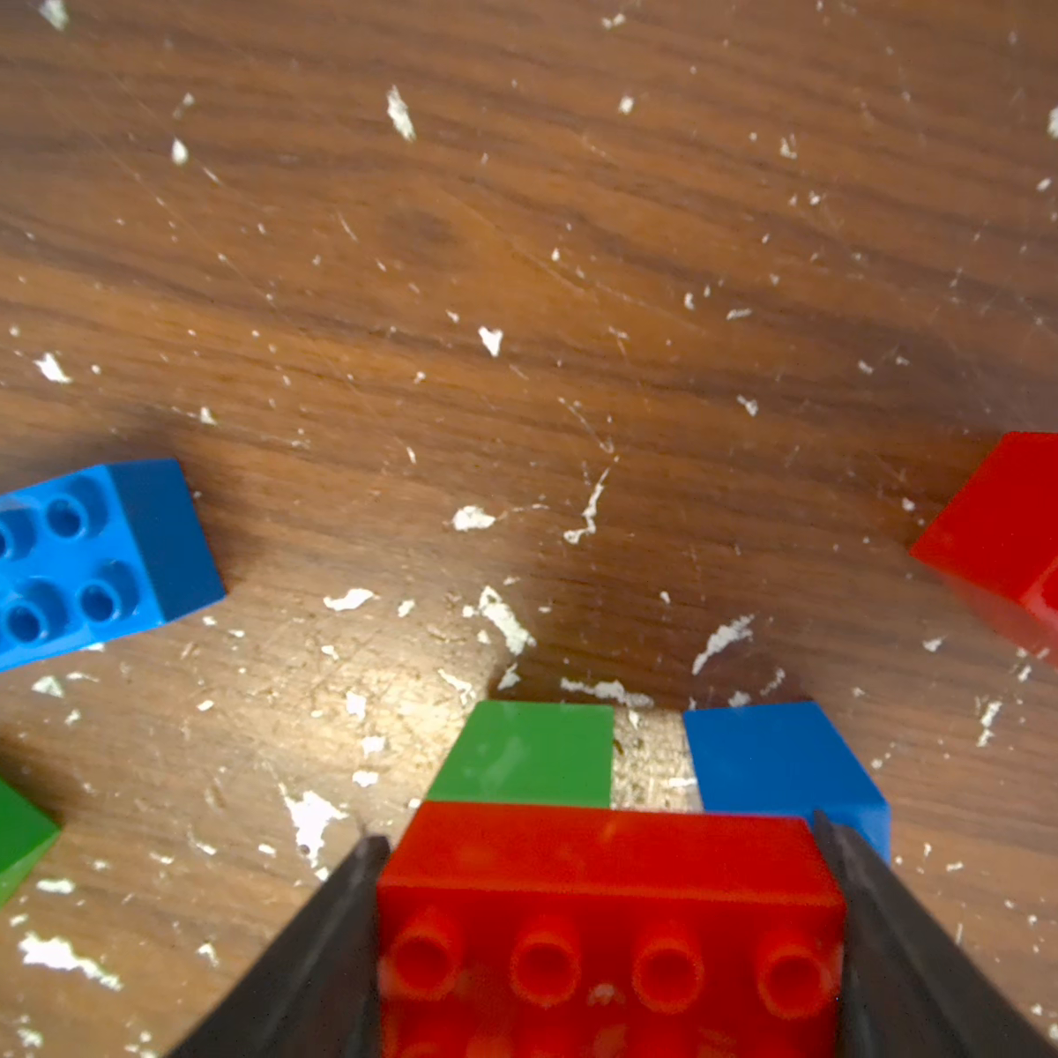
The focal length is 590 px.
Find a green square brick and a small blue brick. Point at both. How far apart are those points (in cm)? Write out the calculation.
Green square brick: pixel (533, 751), depth ≈ 11.3 cm
Small blue brick: pixel (774, 758), depth ≈ 11.7 cm
Difference across the image ≈ 4.7 cm
Depth difference = 11.7 - 11.3 = 0.4 cm
Distance = sqrt(difference across the image^2 + depth difference^2) = sqrt(4.7^2 + 0.4^2) = 4.7 cm
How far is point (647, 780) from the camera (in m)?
0.141
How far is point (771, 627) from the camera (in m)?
0.135
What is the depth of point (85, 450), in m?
0.133
